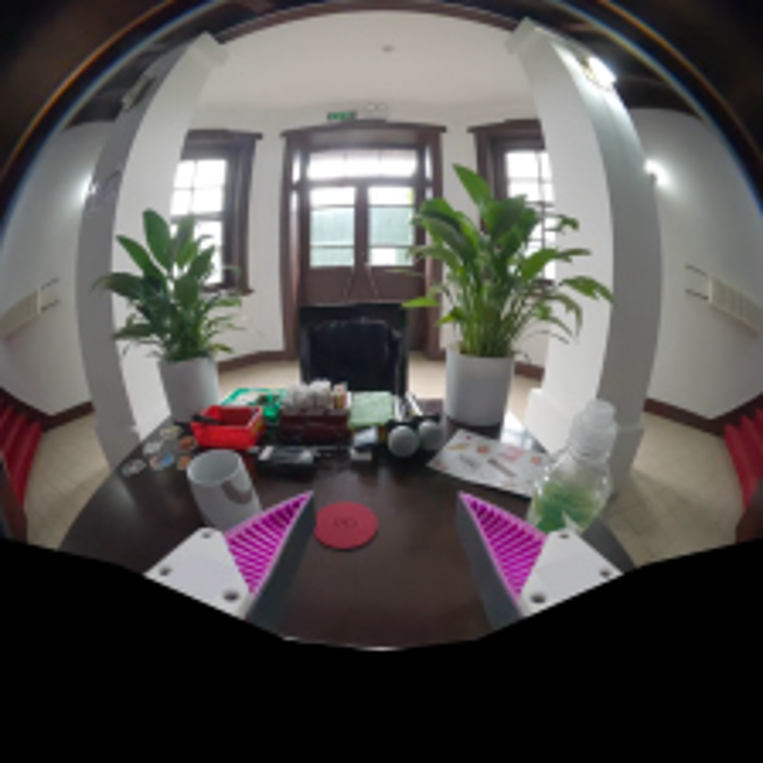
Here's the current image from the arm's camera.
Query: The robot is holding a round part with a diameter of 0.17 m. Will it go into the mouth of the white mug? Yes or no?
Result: no
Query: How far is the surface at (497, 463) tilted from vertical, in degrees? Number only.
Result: 87
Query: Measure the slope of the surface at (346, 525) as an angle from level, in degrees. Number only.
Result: 1
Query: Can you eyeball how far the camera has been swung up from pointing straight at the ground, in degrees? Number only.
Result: 68
